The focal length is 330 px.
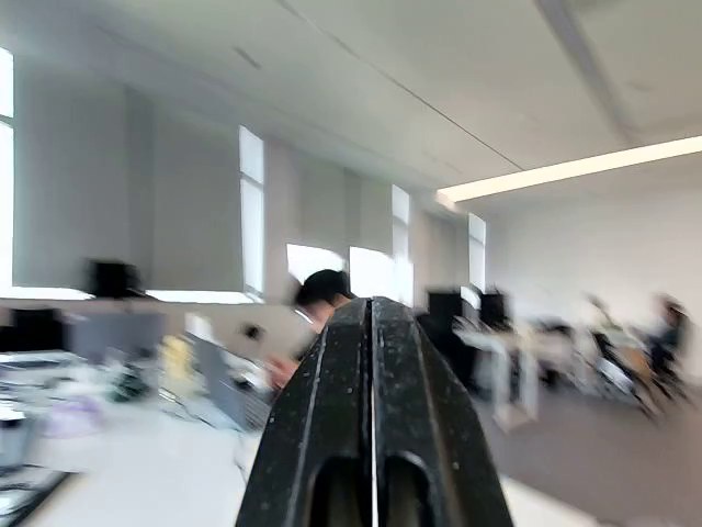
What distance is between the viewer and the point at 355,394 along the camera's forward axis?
0.061 metres

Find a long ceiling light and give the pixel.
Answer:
[570,169]

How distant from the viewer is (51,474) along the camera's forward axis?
23.62 inches

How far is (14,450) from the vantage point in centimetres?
64.1

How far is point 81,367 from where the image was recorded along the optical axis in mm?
1025

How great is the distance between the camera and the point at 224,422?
0.870 meters

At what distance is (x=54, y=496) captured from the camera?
1.786ft

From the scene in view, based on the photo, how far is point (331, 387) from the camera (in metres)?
0.063

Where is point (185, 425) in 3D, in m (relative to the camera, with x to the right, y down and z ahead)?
(-0.453, 0.358, 0.855)

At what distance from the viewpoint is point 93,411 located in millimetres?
819

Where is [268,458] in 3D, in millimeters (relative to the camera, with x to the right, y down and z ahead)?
(-16, 28, 55)
